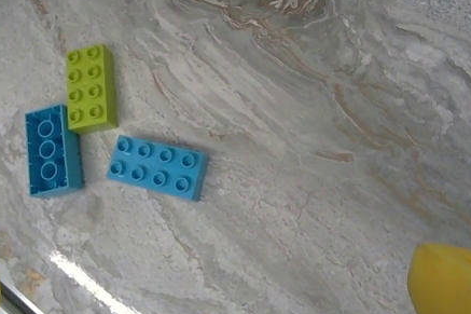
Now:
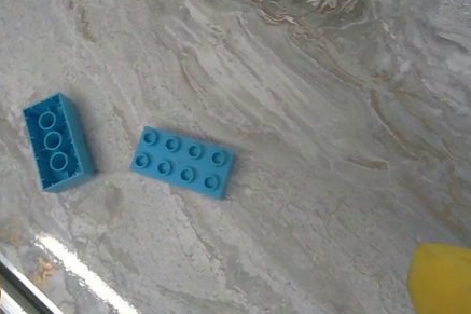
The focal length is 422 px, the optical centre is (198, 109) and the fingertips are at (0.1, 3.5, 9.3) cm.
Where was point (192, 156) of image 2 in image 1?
[163, 160]
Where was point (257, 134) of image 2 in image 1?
[227, 135]
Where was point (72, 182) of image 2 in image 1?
[57, 193]
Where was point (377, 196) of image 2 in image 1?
[346, 188]
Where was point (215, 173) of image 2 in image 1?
[185, 175]
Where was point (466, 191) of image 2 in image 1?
[431, 177]
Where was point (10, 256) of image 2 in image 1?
[0, 269]
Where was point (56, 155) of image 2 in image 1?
[47, 165]
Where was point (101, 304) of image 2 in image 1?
[87, 310]
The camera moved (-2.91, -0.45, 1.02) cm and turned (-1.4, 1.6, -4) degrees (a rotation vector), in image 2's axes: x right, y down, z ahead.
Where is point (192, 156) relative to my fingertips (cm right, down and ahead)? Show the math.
In image 1: (163, 160)
Lens distortion: small
Without the rotation = (163, 160) rotated by (1.4, -1.6, 4) degrees = (148, 147)
Disparity in x = 148 − 192 = -44 px
Pixels from centre = 148 − 198 = -50 px
Depth = (focal length × move right − pixels from centre × move ahead) / disparity = (422 × (-2.91) − (-50) × 1.02) / (-44) = (-1228.02 − (-51)) / (-44) = -1177.02 / (-44) = 26.8 cm
Right of the camera = (x − centre x) × depth / focal length = (192 − 198) × 26.8 / 422 = -0.4 cm
Down from the camera = (y − centre y) × depth / focal length = (156 − 109) × 26.8 / 422 = 3.0 cm
From the fingertips = (right, down, depth) − fingertips = (-0.4, 3.0, 26.8) − (0.1, 3.5, 9.3) = (-0.5, -0.5, 17.5) cm
Between the fingers? no
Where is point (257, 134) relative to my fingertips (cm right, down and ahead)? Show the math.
In image 1: (227, 135)
Lens distortion: small
Without the rotation = (227, 135) rotated by (1.4, -1.6, 4) degrees = (214, 126)
Disparity in x = 214 − 257 = -43 px
Pixels from centre = 214 − 198 = 16 px
Depth = (focal length × move right − pixels from centre × move ahead) / disparity = (422 × (-2.91) − 16 × 1.02) / (-43) = (-1228.02 − 16.32) / (-43) = -1244.34 / (-43) = 28.9 cm
Right of the camera = (x − centre x) × depth / focal length = (257 − 198) × 28.9 / 422 = 4.0 cm
Down from the camera = (y − centre y) × depth / focal length = (134 − 109) × 28.9 / 422 = 1.7 cm
From the fingertips = (right, down, depth) − fingertips = (4.0, 1.7, 28.9) − (0.1, 3.5, 9.3) = (3.9, -1.8, 19.6) cm
Between the fingers? no
